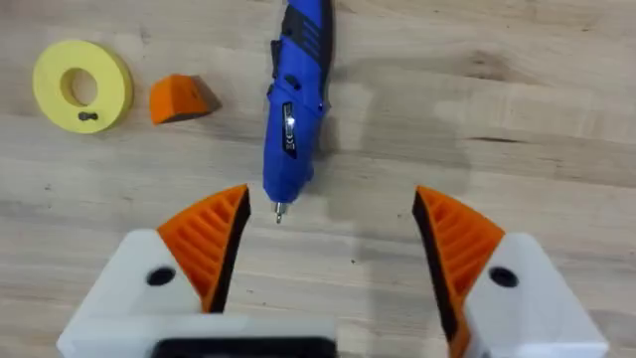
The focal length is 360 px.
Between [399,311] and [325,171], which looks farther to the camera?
[399,311]

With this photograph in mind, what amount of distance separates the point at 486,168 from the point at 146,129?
0.353 m

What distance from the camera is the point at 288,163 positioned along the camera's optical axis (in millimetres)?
334

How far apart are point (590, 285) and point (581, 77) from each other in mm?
229

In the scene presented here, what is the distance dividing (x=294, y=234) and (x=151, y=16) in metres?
0.260

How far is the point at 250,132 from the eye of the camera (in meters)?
0.373

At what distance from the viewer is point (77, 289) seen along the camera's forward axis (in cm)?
41.0

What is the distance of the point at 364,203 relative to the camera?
387mm

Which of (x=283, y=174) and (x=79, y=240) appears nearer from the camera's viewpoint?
(x=283, y=174)

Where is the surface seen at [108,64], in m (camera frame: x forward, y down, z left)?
(0.344, -0.104, 0.203)

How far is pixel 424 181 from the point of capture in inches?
15.01

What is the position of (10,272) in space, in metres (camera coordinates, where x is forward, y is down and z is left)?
(0.407, 0.112, 0.349)

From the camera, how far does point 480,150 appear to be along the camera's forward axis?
37.5cm

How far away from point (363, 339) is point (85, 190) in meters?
0.347

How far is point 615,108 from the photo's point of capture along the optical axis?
1.198 ft

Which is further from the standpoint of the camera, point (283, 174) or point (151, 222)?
point (151, 222)

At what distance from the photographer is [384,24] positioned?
351mm

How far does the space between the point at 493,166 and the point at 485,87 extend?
8.2 cm

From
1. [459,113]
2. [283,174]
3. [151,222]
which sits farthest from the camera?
[151,222]

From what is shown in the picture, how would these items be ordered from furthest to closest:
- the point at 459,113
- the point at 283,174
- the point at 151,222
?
the point at 151,222
the point at 459,113
the point at 283,174

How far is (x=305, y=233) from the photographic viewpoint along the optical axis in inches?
15.52

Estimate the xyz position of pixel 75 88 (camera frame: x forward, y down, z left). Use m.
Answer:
(0.363, -0.086, 0.248)

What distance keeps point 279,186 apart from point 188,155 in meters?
0.110
